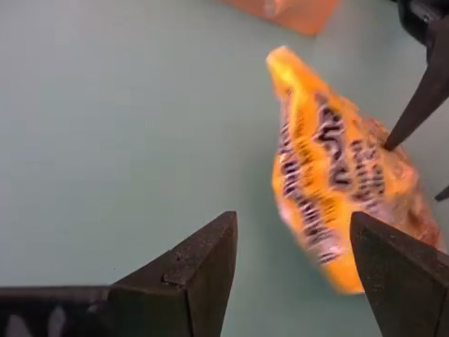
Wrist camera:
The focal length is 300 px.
Query: The packet located at (334, 178) sits on which side of the fingers, left or right? Format: JSON
Result: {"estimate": "right"}
Query: Give the along-axis distance from the fingertip plane to the packet located at (334, 178). Report lengths in cm. Roughly is fine. Format: JSON
Result: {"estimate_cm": 4}
